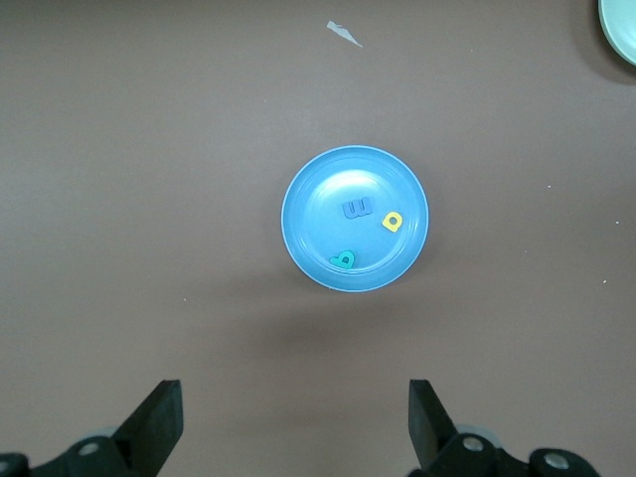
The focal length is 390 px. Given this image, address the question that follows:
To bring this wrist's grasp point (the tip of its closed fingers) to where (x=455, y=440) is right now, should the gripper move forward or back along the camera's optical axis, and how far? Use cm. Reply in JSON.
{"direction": "back", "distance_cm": 5.6}

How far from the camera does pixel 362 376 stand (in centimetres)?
57.1

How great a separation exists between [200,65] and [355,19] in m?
0.215

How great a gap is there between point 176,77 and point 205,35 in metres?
0.067

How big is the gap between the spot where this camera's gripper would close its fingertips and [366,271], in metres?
0.383

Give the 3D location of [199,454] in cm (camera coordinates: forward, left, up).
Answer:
(58.7, 18.7, -32.5)

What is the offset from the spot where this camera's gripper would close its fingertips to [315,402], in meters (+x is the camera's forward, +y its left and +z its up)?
(0.412, -0.002, -0.178)

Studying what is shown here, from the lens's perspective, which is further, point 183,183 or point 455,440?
point 183,183

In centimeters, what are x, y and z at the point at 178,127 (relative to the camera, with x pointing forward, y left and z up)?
(52.3, 19.5, 15.7)

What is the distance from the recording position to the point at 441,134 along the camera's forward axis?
52.7cm

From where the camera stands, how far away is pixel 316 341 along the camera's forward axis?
0.563 metres

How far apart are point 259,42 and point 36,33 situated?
0.969ft

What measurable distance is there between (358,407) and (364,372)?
0.058 meters

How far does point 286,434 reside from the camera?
58.3cm

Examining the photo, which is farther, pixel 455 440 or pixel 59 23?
pixel 59 23

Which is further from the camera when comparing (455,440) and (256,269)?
(256,269)

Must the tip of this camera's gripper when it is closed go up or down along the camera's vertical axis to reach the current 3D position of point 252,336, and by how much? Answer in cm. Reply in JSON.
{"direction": "down", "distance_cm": 7.4}

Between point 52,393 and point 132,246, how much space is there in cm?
26.0

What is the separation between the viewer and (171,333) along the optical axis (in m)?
0.561

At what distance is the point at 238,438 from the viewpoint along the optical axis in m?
0.583

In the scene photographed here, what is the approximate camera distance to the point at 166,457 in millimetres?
133

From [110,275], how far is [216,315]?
0.528ft

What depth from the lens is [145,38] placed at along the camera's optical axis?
20.00 inches

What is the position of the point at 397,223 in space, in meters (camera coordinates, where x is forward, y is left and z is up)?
(0.532, -0.106, 0.027)

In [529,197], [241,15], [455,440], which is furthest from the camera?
[529,197]

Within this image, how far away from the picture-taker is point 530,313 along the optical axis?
22.07 inches

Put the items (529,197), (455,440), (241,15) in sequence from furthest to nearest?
(529,197), (241,15), (455,440)
